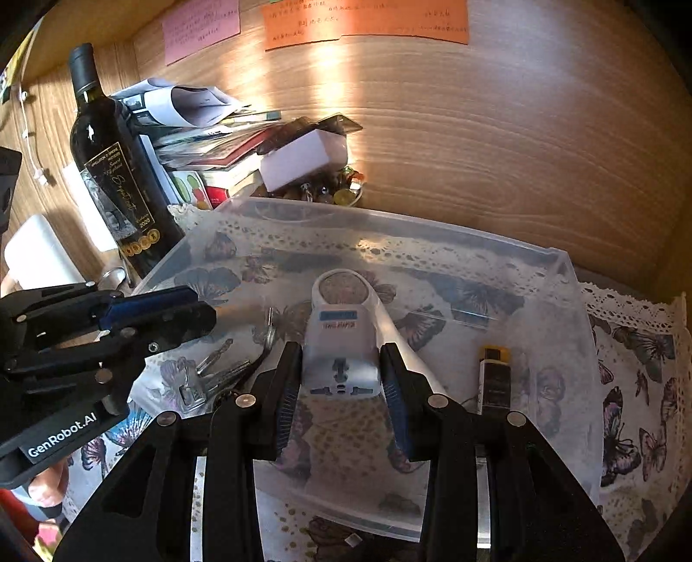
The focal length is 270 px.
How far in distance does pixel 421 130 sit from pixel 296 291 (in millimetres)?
194

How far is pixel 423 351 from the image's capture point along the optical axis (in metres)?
0.17

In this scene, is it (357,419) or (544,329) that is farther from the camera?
(544,329)

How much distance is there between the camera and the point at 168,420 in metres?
0.06

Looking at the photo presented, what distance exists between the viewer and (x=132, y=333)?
8.3 cm

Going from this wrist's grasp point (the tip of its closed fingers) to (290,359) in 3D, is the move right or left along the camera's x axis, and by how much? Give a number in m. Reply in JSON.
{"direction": "left", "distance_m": 0.020}

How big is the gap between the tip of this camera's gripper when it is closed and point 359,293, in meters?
0.05

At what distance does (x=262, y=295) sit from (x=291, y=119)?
20.0cm

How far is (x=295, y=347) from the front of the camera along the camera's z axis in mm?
110

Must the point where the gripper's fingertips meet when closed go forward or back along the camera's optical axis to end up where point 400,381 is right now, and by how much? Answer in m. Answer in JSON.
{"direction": "back", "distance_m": 0.042}

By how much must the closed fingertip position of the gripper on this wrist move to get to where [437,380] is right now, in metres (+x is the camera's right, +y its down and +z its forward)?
(0.062, 0.024, 0.028)

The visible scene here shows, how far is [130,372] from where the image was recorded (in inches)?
2.82

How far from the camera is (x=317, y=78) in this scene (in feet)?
0.69

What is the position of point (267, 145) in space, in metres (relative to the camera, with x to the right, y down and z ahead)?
(-0.065, -0.129, 0.212)

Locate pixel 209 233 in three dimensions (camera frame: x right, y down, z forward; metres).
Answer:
(-0.100, -0.041, 0.184)

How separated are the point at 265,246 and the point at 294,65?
0.653 ft

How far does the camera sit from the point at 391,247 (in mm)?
233

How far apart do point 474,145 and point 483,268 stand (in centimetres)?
12.0

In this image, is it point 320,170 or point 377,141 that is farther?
point 377,141

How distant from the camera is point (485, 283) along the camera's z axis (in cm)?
20.7

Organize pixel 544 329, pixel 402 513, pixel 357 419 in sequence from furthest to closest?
pixel 544 329, pixel 357 419, pixel 402 513

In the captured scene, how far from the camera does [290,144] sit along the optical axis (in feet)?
0.68

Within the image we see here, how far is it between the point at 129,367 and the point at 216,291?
0.15 meters

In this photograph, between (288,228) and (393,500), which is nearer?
(393,500)

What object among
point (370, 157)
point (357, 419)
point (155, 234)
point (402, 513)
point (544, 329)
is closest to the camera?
point (402, 513)

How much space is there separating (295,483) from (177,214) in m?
0.27

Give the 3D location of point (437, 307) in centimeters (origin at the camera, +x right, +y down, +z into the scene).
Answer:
(7.5, 1.6, 19.8)
